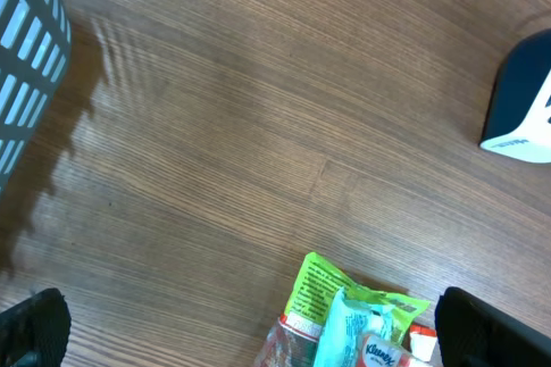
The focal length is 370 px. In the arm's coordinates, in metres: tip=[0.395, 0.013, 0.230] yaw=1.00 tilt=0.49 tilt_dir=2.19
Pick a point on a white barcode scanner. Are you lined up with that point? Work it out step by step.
White barcode scanner: at (550, 121)
Going straight down, the gripper lands at: (200, 213)
Offset right in the image ~ 0.309 m
Offset up in the image ~ 0.088 m
Image right, in the arm's axes = (cos(yaw), sin(yaw)) = (cos(1.00), sin(1.00)) = (0.540, 0.841)
Image up, in the arm's axes = (-sin(yaw), cos(yaw)) = (-0.841, 0.540)
Move = offset right * image right + offset up * image up = 0.309 * (0.540, 0.841) + 0.088 * (-0.841, 0.540) = (0.093, 0.307) m
New position = tip + move = (0.395, 0.013) + (0.093, 0.307) = (0.488, 0.320) m
Length of the move = sqrt(0.093**2 + 0.307**2) = 0.321 m
Lined up (within 0.02 m)? 0.321 >= 0.02, so no
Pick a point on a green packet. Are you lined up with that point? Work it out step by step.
Green packet: at (323, 278)
Going straight down, the gripper lands at: (200, 213)
Offset right in the image ~ 0.112 m
Offset up in the image ~ -0.059 m
Image right, in the arm's axes = (cos(yaw), sin(yaw)) = (cos(1.00), sin(1.00)) = (0.540, 0.841)
Image up, in the arm's axes = (-sin(yaw), cos(yaw)) = (-0.841, 0.540)
Move = offset right * image right + offset up * image up = 0.112 * (0.540, 0.841) + (-0.059) * (-0.841, 0.540) = (0.110, 0.062) m
New position = tip + move = (0.395, 0.013) + (0.110, 0.062) = (0.505, 0.075) m
Length of the move = sqrt(0.110**2 + 0.062**2) = 0.126 m
Lined up (within 0.02 m)? 0.126 >= 0.02, so no
